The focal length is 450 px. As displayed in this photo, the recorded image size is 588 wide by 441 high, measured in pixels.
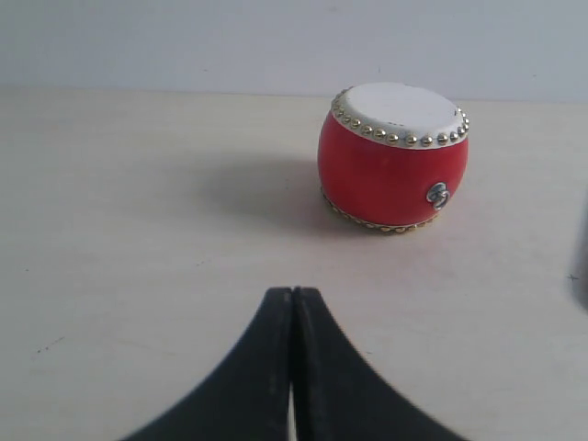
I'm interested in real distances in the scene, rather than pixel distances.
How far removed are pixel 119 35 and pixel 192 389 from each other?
0.48 meters

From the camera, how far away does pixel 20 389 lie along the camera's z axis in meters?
0.28

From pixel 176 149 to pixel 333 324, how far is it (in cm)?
45.4

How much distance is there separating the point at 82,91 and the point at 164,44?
0.434ft

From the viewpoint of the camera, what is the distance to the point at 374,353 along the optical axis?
12.38 inches

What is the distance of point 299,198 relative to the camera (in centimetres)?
45.7

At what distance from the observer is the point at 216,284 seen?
1.164ft

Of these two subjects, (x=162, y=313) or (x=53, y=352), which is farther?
(x=162, y=313)

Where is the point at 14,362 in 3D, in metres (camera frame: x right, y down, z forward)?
(-0.176, 0.103, 0.289)

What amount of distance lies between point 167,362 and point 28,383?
82mm

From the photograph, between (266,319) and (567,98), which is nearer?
(266,319)

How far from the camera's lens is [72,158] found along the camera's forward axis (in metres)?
0.49

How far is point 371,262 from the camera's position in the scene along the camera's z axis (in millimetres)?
389

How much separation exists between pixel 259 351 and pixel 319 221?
0.35 m

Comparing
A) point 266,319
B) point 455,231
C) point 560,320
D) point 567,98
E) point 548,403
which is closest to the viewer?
point 266,319

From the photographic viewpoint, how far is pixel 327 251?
39.5cm

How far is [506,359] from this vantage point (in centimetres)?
31.9

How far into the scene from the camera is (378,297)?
1.172 feet

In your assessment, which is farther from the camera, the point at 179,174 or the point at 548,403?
the point at 179,174

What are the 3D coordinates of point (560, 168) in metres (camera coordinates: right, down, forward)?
(0.323, -0.038, 0.549)

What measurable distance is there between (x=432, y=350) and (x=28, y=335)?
0.906ft

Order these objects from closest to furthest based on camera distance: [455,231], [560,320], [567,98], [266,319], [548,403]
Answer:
[266,319] → [548,403] → [560,320] → [455,231] → [567,98]

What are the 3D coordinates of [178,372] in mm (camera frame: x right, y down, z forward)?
(-73, 110, 292)
